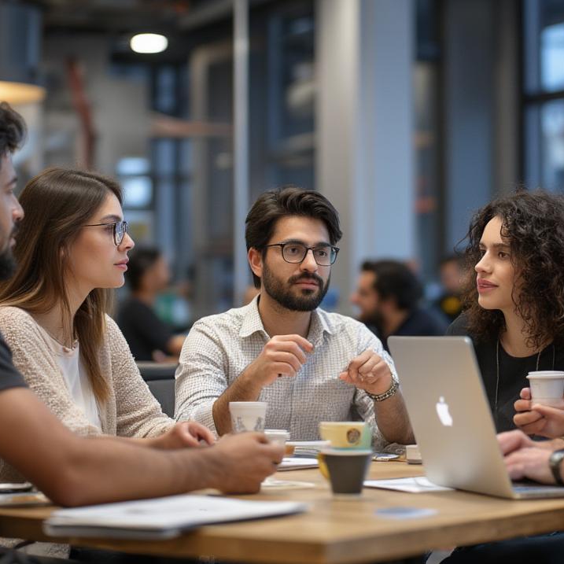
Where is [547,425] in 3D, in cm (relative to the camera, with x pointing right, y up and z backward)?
(54, -29, -242)

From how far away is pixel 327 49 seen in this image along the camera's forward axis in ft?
30.0

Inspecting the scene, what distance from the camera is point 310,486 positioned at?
2.15 metres

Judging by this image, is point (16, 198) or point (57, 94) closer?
point (16, 198)

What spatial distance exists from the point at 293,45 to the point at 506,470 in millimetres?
8165

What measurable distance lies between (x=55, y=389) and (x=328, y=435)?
0.65 meters

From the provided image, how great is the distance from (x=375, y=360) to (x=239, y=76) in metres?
6.50

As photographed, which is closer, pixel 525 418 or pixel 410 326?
pixel 525 418

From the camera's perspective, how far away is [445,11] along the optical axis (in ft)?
32.4

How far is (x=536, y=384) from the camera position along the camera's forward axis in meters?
2.40

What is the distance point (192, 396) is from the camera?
302cm

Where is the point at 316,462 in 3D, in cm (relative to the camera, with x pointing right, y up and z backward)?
(7, -39, -253)

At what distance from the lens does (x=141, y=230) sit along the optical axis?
905 centimetres

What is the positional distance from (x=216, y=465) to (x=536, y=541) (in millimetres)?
765

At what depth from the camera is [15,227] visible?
2234 millimetres

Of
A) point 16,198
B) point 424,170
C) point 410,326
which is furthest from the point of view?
point 424,170

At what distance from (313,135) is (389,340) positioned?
7660 millimetres

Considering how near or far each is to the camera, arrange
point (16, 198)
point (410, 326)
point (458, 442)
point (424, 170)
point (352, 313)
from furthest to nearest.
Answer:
point (424, 170)
point (352, 313)
point (410, 326)
point (16, 198)
point (458, 442)

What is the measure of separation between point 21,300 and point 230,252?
6352 millimetres

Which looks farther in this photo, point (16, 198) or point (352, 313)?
point (352, 313)

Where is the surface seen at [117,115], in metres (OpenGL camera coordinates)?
(-1.29, 1.31, -9.21)

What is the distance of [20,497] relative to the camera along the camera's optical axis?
82.8 inches

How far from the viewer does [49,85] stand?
890 cm
